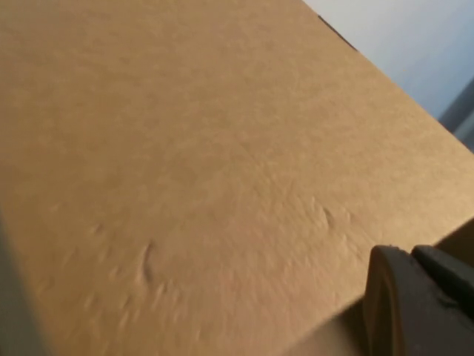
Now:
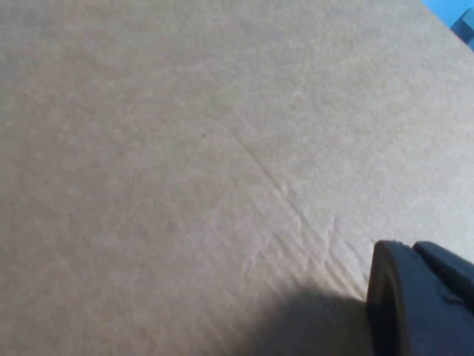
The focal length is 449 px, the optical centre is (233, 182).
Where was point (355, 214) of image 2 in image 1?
[305, 184]
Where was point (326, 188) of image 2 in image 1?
[289, 170]
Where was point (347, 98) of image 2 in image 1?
[309, 124]
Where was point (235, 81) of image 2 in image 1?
[240, 113]
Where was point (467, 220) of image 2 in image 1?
[379, 193]
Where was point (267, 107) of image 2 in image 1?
[257, 127]
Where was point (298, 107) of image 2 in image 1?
[276, 128]
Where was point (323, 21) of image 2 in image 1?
[299, 81]
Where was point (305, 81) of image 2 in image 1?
[283, 114]
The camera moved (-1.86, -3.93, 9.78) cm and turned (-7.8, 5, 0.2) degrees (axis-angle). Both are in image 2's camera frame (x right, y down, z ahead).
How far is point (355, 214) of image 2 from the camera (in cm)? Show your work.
Match in image 1: (305, 184)
Lens distortion: small
With the camera's turn undone = (305, 184) rotated by (7.8, -5, -0.2) degrees = (266, 123)
Disparity in y = 123 − 214 = -91 px
Pixels from centre = 123 − 182 = -59 px
Depth = (focal length × move down − pixels from centre × move ahead) / disparity = (449 × (-3.93) − (-59) × 9.78) / (-91) = (-1764.57 − (-577.02)) / (-91) = -1187.55 / (-91) = 13.0 cm
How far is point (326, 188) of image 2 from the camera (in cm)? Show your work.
Match in image 1: (289, 170)
Lens distortion: small
With the camera's turn undone = (289, 170) rotated by (7.8, -5, -0.2) degrees = (250, 108)
Disparity in y = 108 − 188 = -80 px
Pixels from centre = 108 − 182 = -74 px
Depth = (focal length × move down − pixels from centre × move ahead) / disparity = (449 × (-3.93) − (-74) × 9.78) / (-80) = (-1764.57 − (-723.72)) / (-80) = -1040.85 / (-80) = 13.0 cm
